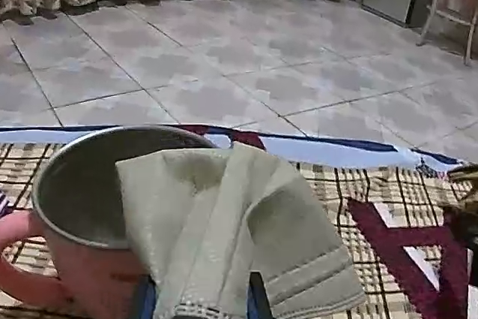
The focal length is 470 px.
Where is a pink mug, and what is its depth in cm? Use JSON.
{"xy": [75, 211], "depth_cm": 19.1}
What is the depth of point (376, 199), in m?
0.29
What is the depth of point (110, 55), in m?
1.66
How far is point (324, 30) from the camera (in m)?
2.15
